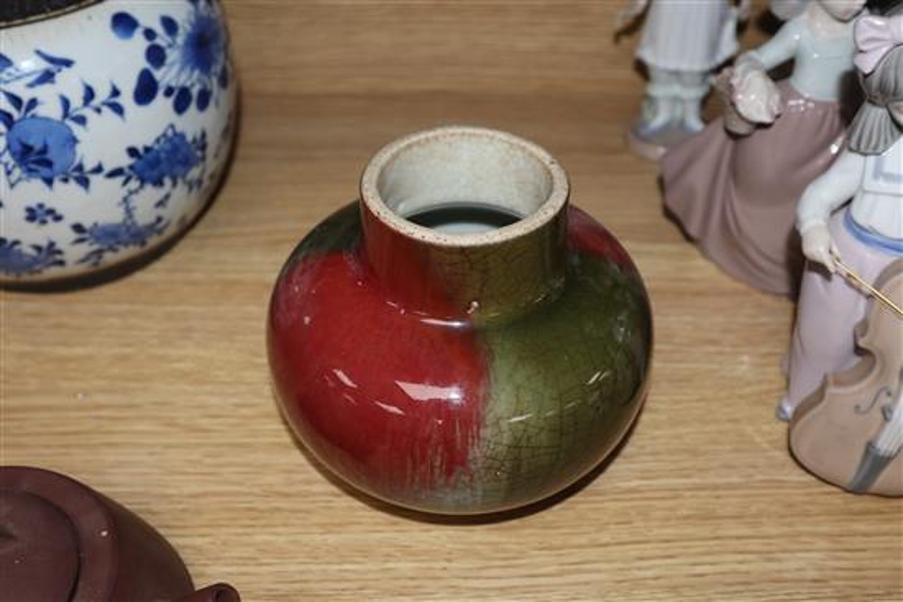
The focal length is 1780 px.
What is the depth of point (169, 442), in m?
0.67
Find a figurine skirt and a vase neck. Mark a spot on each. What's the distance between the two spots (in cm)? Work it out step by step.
Figurine skirt: at (752, 189), depth: about 70.8 cm
Vase neck: at (458, 241), depth: about 54.7 cm
Offset across the image: about 12.0 cm
Depth offset = 70.8 - 54.7 = 16.1 cm
Distance = sqrt(offset across the image^2 + depth offset^2) = sqrt(12.0^2 + 16.1^2) = 20.1 cm
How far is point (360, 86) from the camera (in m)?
0.84
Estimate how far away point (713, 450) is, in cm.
66.3
